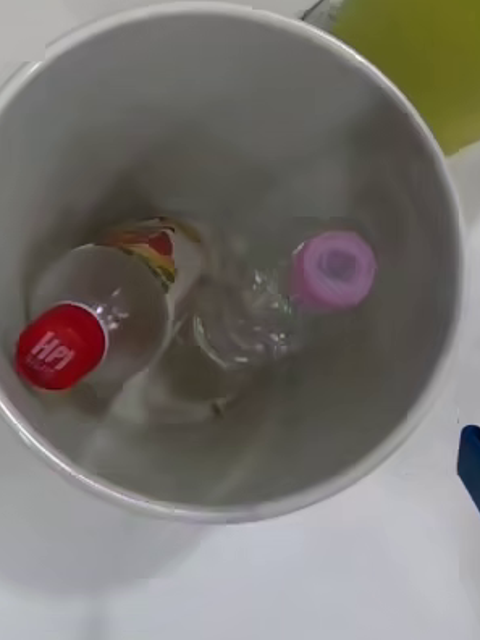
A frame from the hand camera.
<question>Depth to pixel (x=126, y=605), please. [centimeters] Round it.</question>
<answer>Roughly 44 cm</answer>
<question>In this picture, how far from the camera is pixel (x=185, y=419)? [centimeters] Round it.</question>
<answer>Roughly 42 cm</answer>
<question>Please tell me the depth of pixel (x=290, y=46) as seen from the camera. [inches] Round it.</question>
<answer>Roughly 11 in</answer>
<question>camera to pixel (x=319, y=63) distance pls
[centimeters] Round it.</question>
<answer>Roughly 27 cm</answer>
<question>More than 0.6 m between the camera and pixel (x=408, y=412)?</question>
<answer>No</answer>
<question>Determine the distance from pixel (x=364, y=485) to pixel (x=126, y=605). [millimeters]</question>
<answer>Roughly 187 mm</answer>
